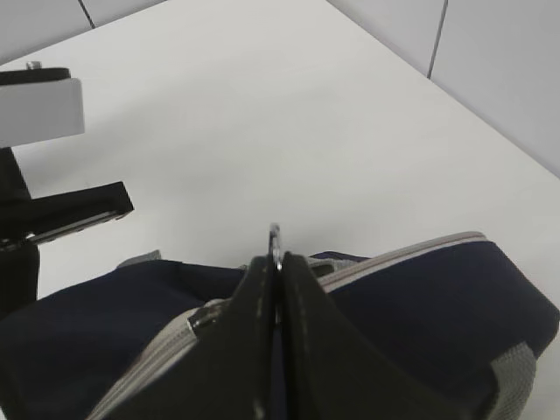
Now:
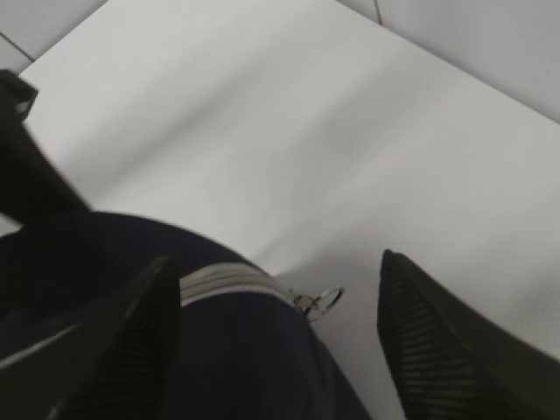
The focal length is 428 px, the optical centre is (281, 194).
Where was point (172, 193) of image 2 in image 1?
[235, 167]
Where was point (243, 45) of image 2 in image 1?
[304, 66]
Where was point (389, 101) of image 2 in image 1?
[428, 135]
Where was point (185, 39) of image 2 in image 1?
[248, 48]
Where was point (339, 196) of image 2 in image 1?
[385, 195]
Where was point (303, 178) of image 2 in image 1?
[355, 177]
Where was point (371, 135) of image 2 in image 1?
[413, 156]
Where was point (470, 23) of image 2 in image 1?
[504, 92]
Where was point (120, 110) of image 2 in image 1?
[182, 90]
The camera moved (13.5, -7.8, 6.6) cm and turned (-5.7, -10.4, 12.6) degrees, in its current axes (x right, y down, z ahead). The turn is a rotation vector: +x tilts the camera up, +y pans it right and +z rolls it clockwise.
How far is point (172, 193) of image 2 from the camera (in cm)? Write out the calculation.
Same point in image 1: (235, 167)
Lens distortion: small
With the camera's turn undone = (235, 167) rotated by (5.7, 10.4, -12.6) degrees = (303, 127)
Shift in x = 303 - 172 = 131 px
Pixels from centre = 303 - 281 = 22 px
Depth = (focal length * move right - pixels from centre * move ahead) / shift = (428 * 13.5 - 22 * 6.6) / 131 = (5778 - 145.2) / 131 = 5632.8 / 131 = 43.0 cm
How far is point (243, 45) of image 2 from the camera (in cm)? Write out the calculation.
Same point in image 1: (304, 66)
Lens distortion: small
With the camera's turn undone = (304, 66) rotated by (5.7, 10.4, -12.6) degrees = (350, 4)
Shift in x = 350 - 243 = 107 px
Pixels from centre = 350 - 281 = 69 px
Depth = (focal length * move right - pixels from centre * move ahead) / shift = (428 * 13.5 - 69 * 6.6) / 107 = (5778 - 455.4) / 107 = 5322.6 / 107 = 49.7 cm
